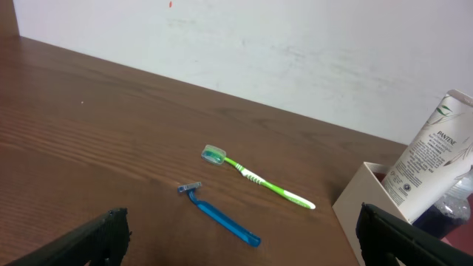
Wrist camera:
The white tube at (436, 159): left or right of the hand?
right

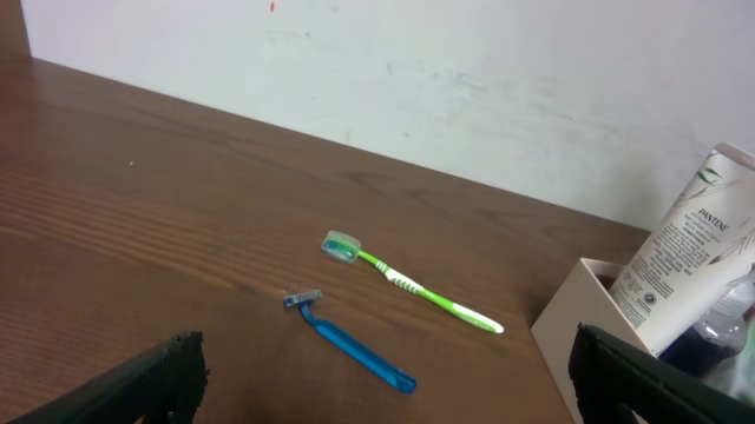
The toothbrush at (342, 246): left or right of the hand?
left

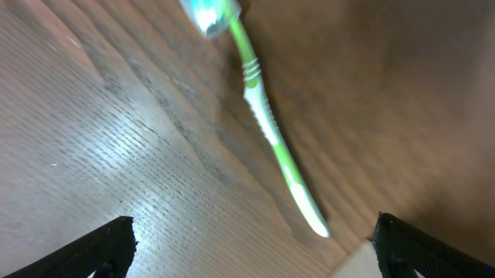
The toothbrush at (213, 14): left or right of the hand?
left

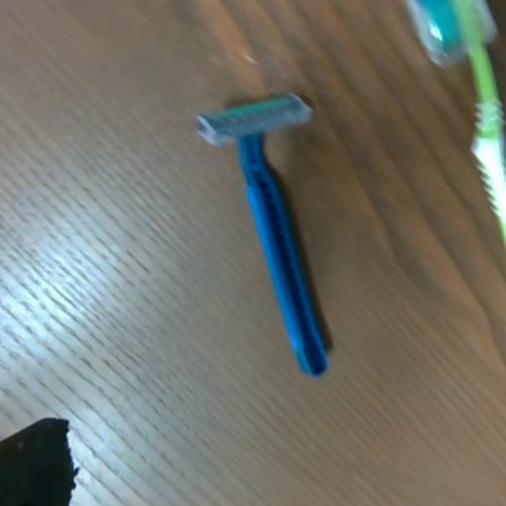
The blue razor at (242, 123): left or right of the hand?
left

